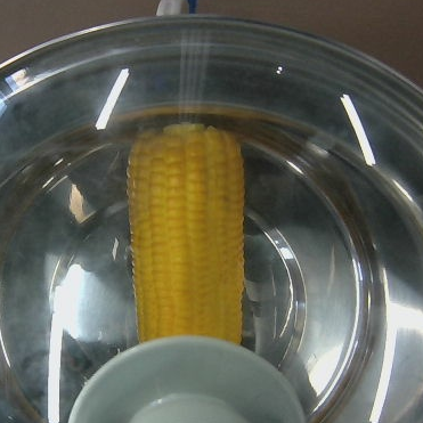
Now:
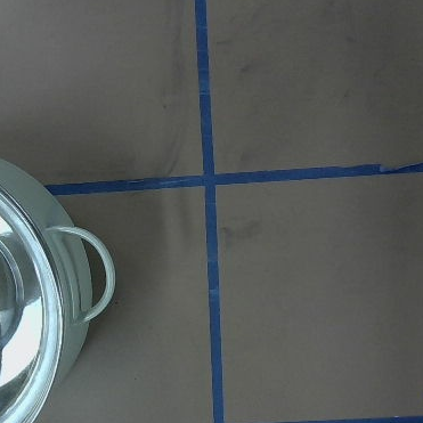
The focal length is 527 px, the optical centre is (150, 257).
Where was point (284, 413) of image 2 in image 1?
out of view
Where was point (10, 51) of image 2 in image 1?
out of view
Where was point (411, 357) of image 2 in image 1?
out of view
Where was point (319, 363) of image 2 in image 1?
out of view
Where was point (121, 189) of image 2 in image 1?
out of view
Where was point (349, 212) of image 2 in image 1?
out of view
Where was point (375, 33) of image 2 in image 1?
out of view
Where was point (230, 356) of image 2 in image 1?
out of view
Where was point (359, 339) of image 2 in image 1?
out of view
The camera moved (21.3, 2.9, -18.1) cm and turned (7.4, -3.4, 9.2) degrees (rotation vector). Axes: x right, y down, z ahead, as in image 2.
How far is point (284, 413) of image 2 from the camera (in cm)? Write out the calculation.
In image 1: out of view, so can't triangulate
Depth by eye ≈ 50.3 cm
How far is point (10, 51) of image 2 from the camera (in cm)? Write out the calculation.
In image 1: out of view, so can't triangulate
Depth by eye ≈ 47.1 cm
